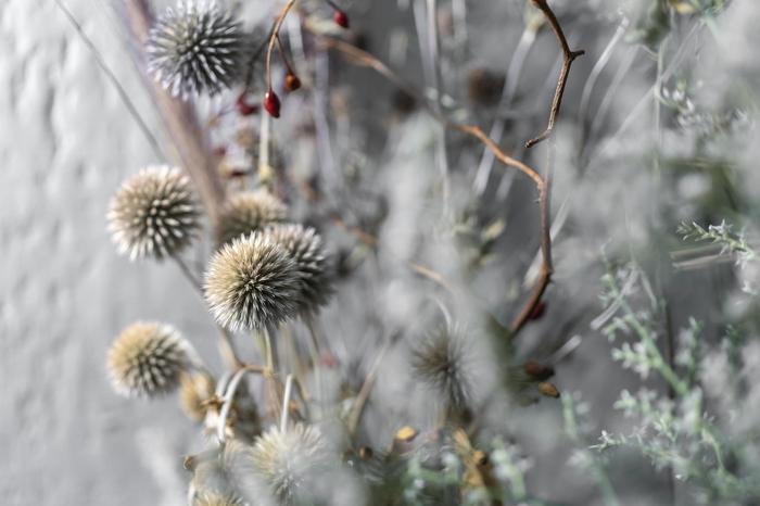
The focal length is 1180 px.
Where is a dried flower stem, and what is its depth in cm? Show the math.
Location: (496, 153)
Edges: (331, 38), (553, 270)
Size in pixels = √((553 - 331)² + (270 - 38)²) = 321 px
Actual size ≈ 13.4 cm
Distance from the camera = focal length × actual size / size in pixels = 1180 × 13.4 / 321 = 49.3 cm
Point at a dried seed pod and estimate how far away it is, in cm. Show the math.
Location: (252, 283)
Edges: (212, 312), (290, 256)
Size in pixels = √((290 - 212)² + (312 - 256)²) = 96 px
Actual size ≈ 3.8 cm
Distance from the camera = focal length × actual size / size in pixels = 1180 × 3.8 / 96 = 46.7 cm
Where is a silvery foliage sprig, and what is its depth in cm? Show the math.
Location: (725, 245)
Edges: (683, 223), (757, 287)
Size in pixels = √((757 - 683)² + (287 - 223)²) = 98 px
Actual size ≈ 3.9 cm
Distance from the camera = focal length × actual size / size in pixels = 1180 × 3.9 / 98 = 47.0 cm
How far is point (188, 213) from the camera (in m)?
0.526
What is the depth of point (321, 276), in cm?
51.3
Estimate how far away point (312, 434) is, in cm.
48.7
